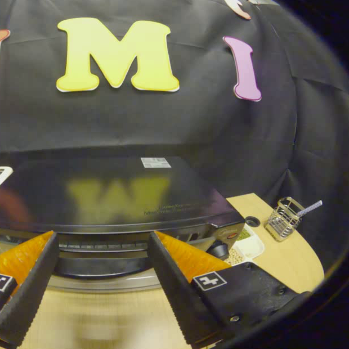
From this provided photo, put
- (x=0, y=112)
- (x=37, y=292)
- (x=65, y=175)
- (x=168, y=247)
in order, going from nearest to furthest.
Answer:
(x=37, y=292) → (x=168, y=247) → (x=65, y=175) → (x=0, y=112)

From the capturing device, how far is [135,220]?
172mm

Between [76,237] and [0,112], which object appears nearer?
[76,237]

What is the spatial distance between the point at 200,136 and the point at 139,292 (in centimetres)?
50.0

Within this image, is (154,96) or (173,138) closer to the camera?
(154,96)

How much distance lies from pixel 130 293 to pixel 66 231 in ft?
0.673

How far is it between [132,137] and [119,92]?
146mm

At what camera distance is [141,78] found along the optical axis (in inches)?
16.82

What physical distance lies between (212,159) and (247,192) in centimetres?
30.5

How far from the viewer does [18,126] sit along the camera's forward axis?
12.37 inches

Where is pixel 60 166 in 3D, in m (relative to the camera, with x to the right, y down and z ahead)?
(-0.186, -0.015, 0.254)

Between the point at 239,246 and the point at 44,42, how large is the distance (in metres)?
0.778

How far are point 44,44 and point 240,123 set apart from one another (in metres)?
0.691

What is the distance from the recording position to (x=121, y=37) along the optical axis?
358 millimetres

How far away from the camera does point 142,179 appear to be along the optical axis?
0.842 feet

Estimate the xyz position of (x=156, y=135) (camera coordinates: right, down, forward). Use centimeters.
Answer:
(-4.8, -12.5, 49.9)

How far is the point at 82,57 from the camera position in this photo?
335 mm

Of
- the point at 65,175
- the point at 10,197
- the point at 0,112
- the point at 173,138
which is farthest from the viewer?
the point at 173,138

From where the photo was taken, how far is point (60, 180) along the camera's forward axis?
0.216 metres

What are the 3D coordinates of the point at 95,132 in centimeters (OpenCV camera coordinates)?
(-19.8, -12.5, 42.2)

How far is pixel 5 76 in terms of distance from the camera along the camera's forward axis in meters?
0.240

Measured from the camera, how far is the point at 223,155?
2.089 feet
